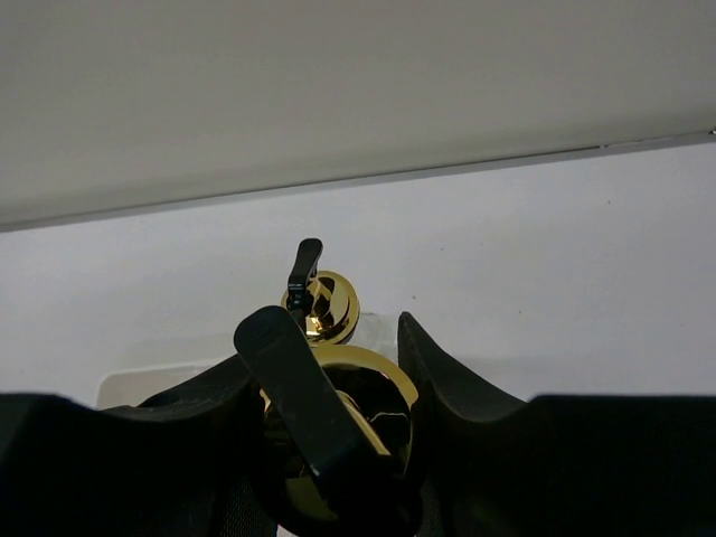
**Question:** Distance of pixel [472, 88] from the lens, in mm? No need to be exact. Tell me briefly.
**Answer:** Looks like 449 mm.

**Question:** Depth of pixel [37, 301] from the viewer, in mm? No need to be exact. Tell me briefly.
**Answer:** It's roughly 563 mm from the lens.

**Question:** Which is closest to the camera between pixel [184, 520] and pixel [72, 358]? Tell me briefly.
**Answer:** Should be pixel [184, 520].

**Question:** Can you estimate how far pixel [72, 358] is from pixel [472, 88], in mm? No need to be exact. Tell me briefly.
**Answer:** About 547 mm, straight-line.

**Question:** Please tell me whether pixel [426, 350] or pixel [533, 178] is farther from the camera. Tell me briefly.
**Answer:** I think pixel [533, 178].

**Question:** What's the as-the-crow-flies distance from pixel [169, 307] to pixel [37, 301], in mm? No need to be exact. Tell me briefly.
**Answer:** Roughly 196 mm in a straight line.

